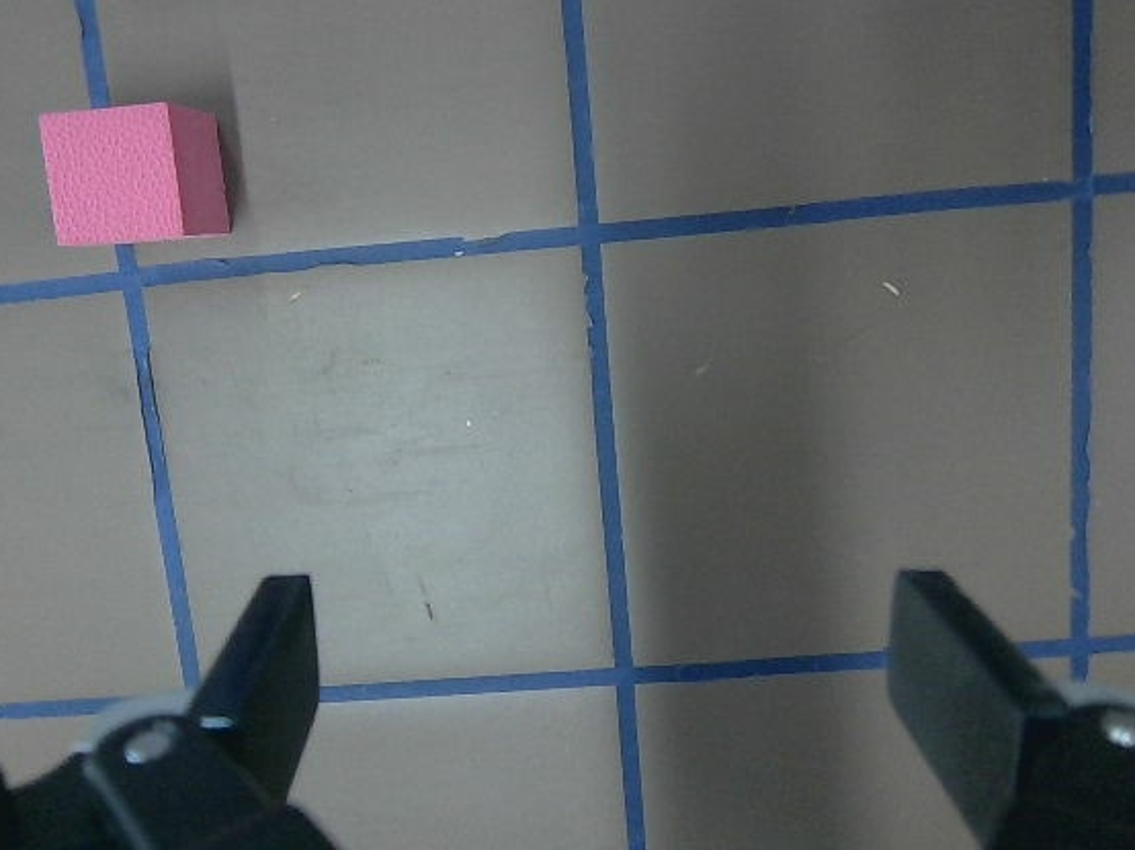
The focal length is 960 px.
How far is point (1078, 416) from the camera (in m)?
0.48
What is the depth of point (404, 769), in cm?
53.8
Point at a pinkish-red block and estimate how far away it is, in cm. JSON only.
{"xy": [136, 175], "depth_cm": 43.3}
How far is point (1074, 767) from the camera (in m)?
0.09
